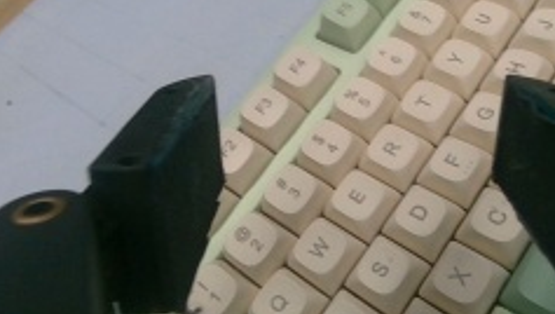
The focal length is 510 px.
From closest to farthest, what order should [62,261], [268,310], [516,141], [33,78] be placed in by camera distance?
[62,261]
[516,141]
[268,310]
[33,78]

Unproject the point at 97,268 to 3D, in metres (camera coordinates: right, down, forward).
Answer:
(-0.022, 0.014, 0.067)

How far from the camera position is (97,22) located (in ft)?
1.053

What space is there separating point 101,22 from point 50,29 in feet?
0.138

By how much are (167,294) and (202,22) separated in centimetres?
22.0

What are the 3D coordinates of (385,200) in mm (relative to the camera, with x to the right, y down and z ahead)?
(32, 13, 148)

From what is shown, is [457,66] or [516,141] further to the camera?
[457,66]

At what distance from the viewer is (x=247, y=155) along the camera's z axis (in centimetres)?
16.8

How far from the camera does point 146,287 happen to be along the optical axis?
82 millimetres

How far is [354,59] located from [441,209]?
0.223ft

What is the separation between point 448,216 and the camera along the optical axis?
5.42 inches

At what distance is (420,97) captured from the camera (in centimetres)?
15.8

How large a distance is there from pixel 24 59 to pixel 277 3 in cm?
17.0

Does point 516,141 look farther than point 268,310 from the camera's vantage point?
No

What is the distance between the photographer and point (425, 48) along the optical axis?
168 mm

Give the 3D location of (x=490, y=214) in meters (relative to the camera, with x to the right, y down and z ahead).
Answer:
(0.058, 0.016, 0.132)

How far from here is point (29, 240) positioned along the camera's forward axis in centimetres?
7.1

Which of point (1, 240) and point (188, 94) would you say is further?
point (188, 94)

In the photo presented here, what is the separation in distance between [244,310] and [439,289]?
5.6 cm

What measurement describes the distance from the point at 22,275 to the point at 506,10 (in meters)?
0.159

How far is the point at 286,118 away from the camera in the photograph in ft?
0.563

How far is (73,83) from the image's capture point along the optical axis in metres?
0.296

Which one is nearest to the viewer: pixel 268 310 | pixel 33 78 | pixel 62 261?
pixel 62 261
